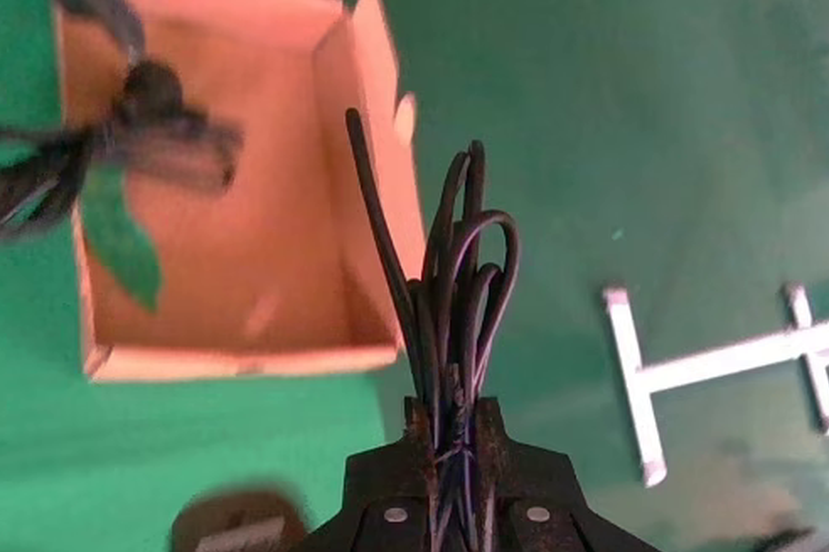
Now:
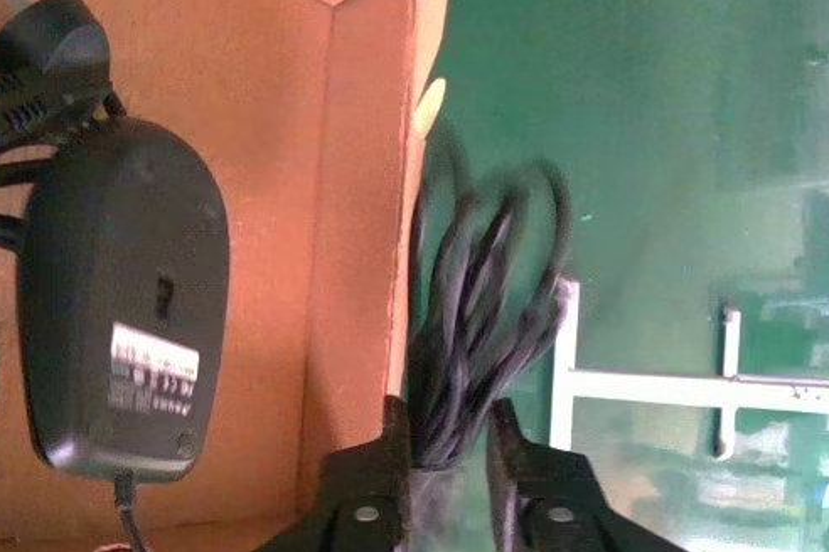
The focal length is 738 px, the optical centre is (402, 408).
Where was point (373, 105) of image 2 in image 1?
[352, 103]
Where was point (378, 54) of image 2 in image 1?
[349, 75]
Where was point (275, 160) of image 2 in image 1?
[301, 150]
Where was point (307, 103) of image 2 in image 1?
[314, 116]
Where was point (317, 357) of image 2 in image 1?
[352, 263]
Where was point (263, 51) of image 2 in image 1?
[281, 91]
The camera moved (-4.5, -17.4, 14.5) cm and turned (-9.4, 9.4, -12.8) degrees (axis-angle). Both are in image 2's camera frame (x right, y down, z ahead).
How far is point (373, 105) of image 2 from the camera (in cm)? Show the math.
Match in image 1: (352, 103)
Lens distortion: small
Corrected for the turn = (352, 103) rotated by (9.4, -9.4, 12.8) degrees = (310, -75)
Shift in y = -75 - 105 = -180 px
Pixels from centre = -75 - 408 = -483 px
Depth = (focal length * move down - pixels from centre * move ahead) / shift = (738 * (-17.4) - (-483) * 14.5) / (-180) = (-12841.2 - (-7003.5)) / (-180) = -5837.7 / (-180) = 32.4 cm
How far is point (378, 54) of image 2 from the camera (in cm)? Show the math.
Match in image 1: (349, 75)
Lens distortion: small
Corrected for the turn = (349, 75) rotated by (9.4, -9.4, 12.8) degrees = (314, -110)
Shift in y = -110 - 54 = -164 px
Pixels from centre = -110 - 408 = -518 px
Depth = (focal length * move down - pixels from centre * move ahead) / shift = (738 * (-17.4) - (-518) * 14.5) / (-164) = (-12841.2 - (-7511)) / (-164) = -5330.2 / (-164) = 32.5 cm
